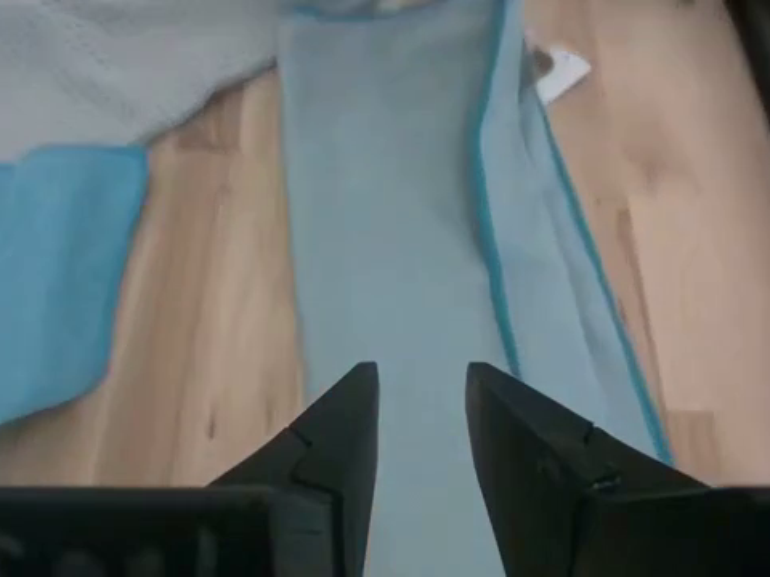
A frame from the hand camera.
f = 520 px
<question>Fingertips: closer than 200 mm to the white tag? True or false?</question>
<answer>False</answer>
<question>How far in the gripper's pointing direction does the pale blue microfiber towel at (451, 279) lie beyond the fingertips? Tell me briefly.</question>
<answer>Approximately 159 mm.</answer>
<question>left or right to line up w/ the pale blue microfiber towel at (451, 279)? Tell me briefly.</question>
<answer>Right, judging by the image.</answer>
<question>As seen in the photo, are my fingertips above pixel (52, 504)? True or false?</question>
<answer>True.</answer>
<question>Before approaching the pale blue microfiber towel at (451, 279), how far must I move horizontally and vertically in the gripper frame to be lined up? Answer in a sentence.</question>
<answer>It's 30 mm right and 33 mm down in the gripper's frame.</answer>
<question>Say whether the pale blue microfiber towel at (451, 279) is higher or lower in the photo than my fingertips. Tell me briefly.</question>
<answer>In the photo, the pale blue microfiber towel at (451, 279) appears higher than the fingertips.</answer>
